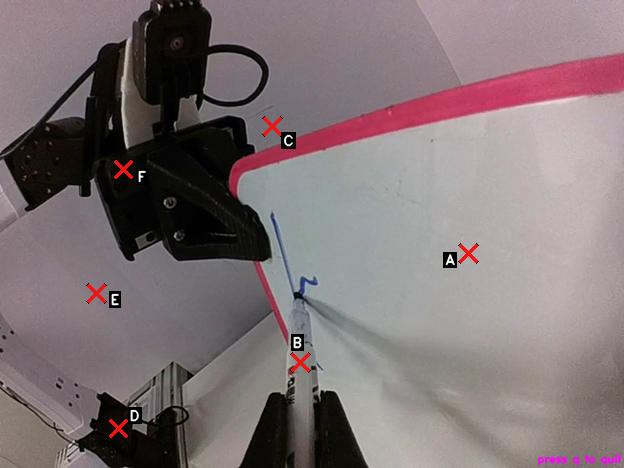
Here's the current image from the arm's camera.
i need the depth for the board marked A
Around 6.7 cm.
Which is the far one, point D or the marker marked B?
Point D is farther.
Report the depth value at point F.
I'd say 15.6 cm.
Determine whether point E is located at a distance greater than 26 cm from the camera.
yep
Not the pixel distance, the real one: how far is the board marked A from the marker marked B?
The distance is about 6.2 cm.
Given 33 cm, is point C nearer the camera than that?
nope
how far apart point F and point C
Around 35.7 cm, point to point.
